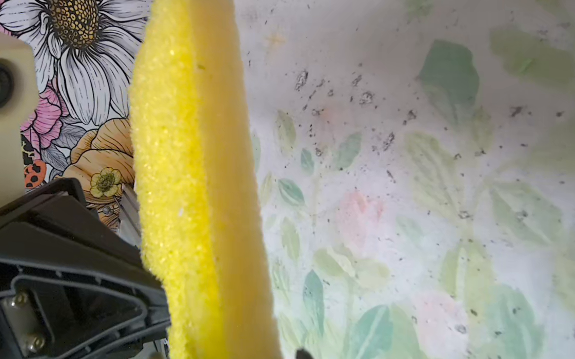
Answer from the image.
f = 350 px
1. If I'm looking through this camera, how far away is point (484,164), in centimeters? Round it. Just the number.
21
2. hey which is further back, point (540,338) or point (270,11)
point (270,11)
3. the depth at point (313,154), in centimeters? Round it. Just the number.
30
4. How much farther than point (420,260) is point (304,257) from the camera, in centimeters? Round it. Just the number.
7
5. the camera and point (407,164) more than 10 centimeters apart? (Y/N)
Y.
